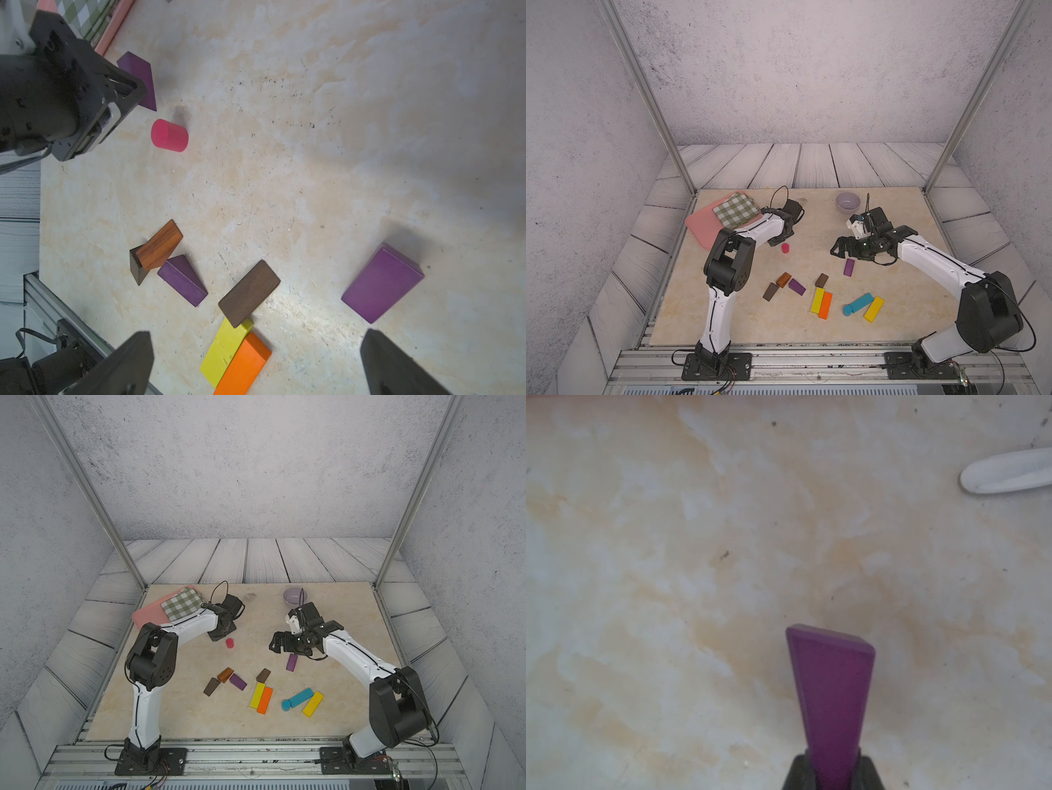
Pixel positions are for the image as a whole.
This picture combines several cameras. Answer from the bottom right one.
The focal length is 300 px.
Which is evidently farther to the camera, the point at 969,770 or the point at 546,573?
the point at 546,573

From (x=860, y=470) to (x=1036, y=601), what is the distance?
90 mm

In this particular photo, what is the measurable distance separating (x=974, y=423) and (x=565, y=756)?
0.21m

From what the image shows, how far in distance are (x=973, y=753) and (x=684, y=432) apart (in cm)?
17.3

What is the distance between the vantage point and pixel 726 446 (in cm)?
13.0

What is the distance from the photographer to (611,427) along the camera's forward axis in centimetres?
13.5

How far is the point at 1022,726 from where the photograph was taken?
113 mm

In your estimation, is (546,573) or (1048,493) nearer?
(1048,493)

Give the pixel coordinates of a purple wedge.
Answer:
[832,681]

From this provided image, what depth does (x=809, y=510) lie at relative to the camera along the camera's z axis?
12.5cm

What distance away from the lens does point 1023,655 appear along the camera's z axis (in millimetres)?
114

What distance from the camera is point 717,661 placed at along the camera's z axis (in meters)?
0.13

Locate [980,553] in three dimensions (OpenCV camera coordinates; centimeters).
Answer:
(8.1, -1.6, 11.7)

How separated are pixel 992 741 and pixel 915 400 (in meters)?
0.14

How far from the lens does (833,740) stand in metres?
0.09

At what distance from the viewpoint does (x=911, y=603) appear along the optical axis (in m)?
0.12

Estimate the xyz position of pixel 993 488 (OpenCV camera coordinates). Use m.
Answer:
(0.085, -0.040, 0.115)
